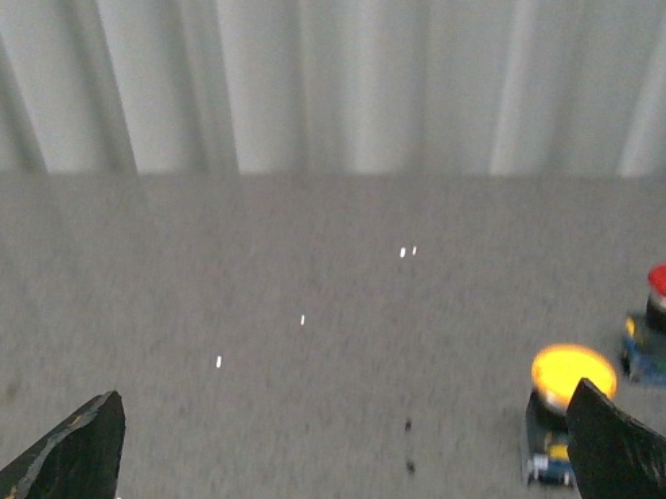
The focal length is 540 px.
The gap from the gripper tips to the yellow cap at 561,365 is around 20 centimeters.
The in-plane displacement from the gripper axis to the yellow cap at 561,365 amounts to 12 centimeters to the right and 9 centimeters down.
